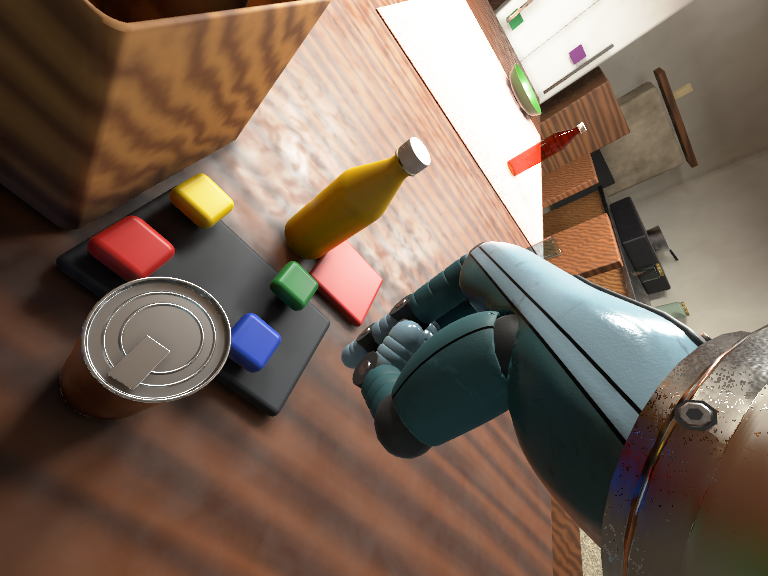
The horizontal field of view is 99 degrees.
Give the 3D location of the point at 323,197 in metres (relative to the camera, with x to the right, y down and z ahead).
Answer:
(-0.066, -0.099, 0.358)

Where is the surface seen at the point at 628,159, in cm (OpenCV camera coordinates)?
(247.0, -129.8, 331.7)

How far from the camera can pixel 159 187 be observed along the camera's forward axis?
324 mm

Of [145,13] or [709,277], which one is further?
[709,277]

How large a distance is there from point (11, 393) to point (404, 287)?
44.8cm

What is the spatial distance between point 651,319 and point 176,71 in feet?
0.824

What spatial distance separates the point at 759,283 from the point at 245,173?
3850mm

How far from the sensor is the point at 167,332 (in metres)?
0.179

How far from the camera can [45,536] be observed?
20.6cm

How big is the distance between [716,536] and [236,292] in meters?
0.349

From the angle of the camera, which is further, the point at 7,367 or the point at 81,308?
the point at 81,308

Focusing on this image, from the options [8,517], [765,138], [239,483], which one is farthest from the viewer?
[765,138]

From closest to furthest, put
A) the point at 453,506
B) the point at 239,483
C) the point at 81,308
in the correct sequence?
the point at 81,308 → the point at 239,483 → the point at 453,506

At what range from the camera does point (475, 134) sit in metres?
1.120

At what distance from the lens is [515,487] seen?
1.977 ft

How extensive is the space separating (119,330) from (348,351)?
11.8cm

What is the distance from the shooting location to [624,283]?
2.473m

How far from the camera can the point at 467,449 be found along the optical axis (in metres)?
0.538

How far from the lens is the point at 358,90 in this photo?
66.3 centimetres

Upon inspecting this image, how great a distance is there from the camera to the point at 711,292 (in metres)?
2.802

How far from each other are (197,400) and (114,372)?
0.149 metres

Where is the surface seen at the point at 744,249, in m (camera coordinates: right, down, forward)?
(3.154, -0.337, 2.873)

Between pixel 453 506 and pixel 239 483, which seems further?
pixel 453 506
